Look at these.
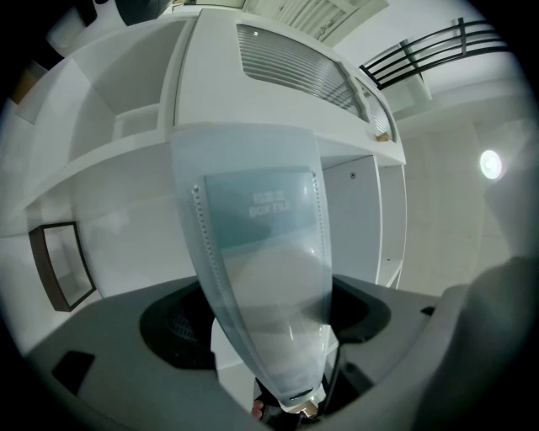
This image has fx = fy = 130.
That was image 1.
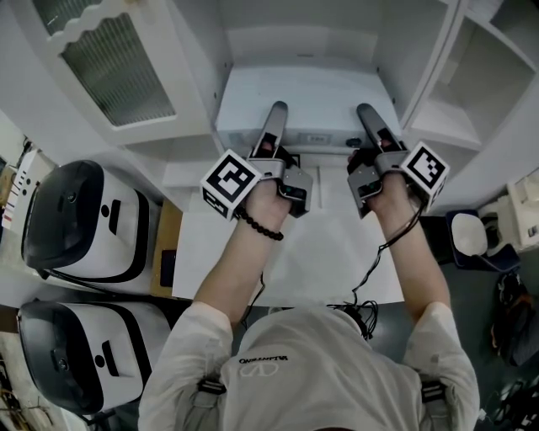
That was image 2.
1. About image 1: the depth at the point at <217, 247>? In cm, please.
6.7 centimetres
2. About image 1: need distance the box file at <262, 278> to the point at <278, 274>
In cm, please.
1.1 centimetres
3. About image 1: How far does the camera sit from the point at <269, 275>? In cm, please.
7.6 centimetres
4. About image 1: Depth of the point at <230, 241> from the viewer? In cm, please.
6.9 centimetres
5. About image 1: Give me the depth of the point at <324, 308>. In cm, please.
8.9 centimetres
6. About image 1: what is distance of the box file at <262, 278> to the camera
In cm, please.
7.4 centimetres
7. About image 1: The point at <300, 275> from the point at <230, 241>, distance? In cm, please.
5.3 centimetres
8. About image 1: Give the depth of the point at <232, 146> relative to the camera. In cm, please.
6.8 centimetres
